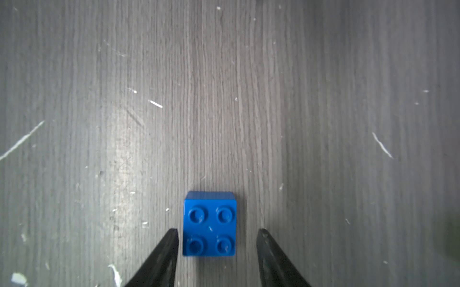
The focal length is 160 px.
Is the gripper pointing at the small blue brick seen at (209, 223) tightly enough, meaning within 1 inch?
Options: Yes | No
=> Yes
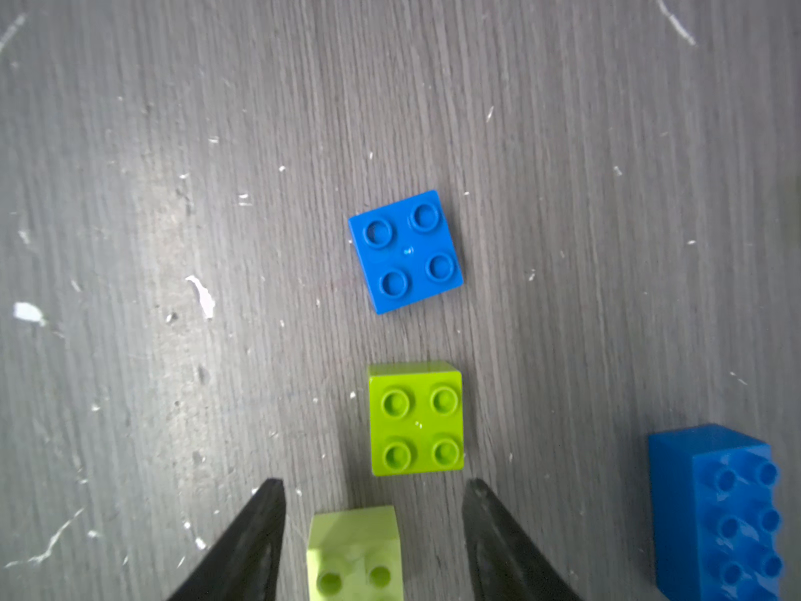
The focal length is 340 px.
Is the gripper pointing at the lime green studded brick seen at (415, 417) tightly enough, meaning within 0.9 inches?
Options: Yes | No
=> Yes
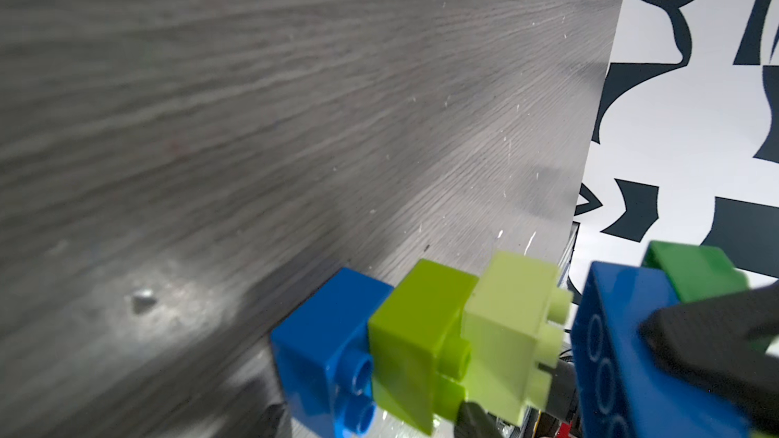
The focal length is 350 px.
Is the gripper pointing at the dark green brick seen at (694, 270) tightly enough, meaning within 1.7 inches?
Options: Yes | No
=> No
